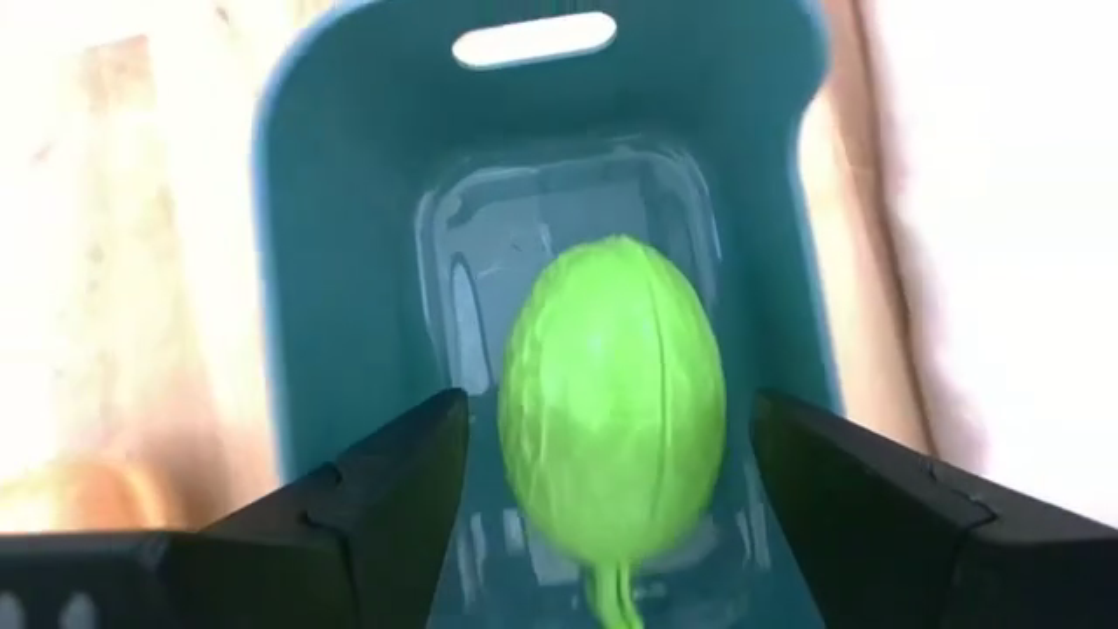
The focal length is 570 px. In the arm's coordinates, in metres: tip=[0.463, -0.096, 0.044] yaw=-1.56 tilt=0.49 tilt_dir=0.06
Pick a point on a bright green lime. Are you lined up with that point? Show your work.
Bright green lime: pixel (612, 416)
Going straight down, the gripper lands at: (616, 418)
Error right in the image ≈ -0.001 m
Error up in the image ≈ 0.001 m
Image right, in the arm's axes = (cos(yaw), sin(yaw)) = (cos(-1.56), sin(-1.56)) = (0.011, -1.000)
Image up, in the arm's axes = (-sin(yaw), cos(yaw)) = (1.000, 0.011)
Move = error right × image right + error up × image up = -0.001 × (0.011, -1.000) + 0.001 × (1.000, 0.011) = (0.001, 0.001) m
Target = tip + move = (0.463, -0.096) + (0.001, 0.001) = (0.464, -0.095) m
Length of the move = √(0.001² + 0.001²) = 0.001 m
Lined up (within 0.02 m)? 0.001 < 0.02, so yes
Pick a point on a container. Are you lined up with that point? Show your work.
Container: pixel (448, 166)
Going straight down, the gripper lands at: (616, 418)
Error right in the image ≈ -0.041 m
Error up in the image ≈ 0.065 m
Image right, in the arm's axes = (cos(yaw), sin(yaw)) = (cos(-1.56), sin(-1.56)) = (0.011, -1.000)
Image up, in the arm's axes = (-sin(yaw), cos(yaw)) = (1.000, 0.011)
Move = error right × image right + error up × image up = -0.041 × (0.011, -1.000) + 0.065 × (1.000, 0.011) = (0.065, 0.042) m
Target = tip + move = (0.463, -0.096) + (0.065, 0.042) = (0.528, -0.054) m
Length of the move = √(0.065² + 0.042²) = 0.077 m
Lined up (within 0.02 m)? 0.077 ≥ 0.02, so no
